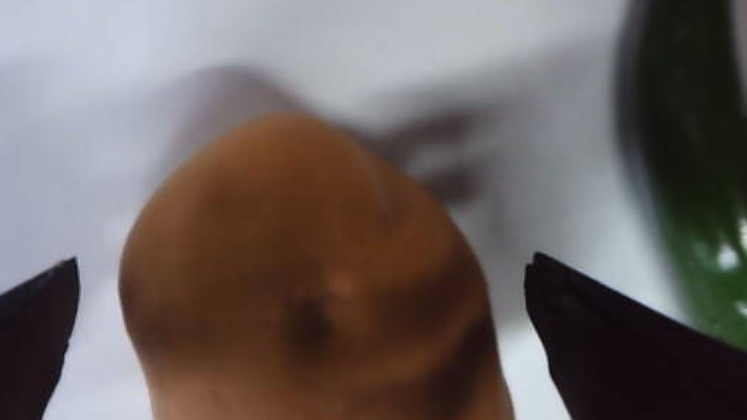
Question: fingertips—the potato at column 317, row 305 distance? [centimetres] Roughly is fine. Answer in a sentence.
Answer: Right now, the potato at column 317, row 305 is 3 centimeters from the gripper tips.

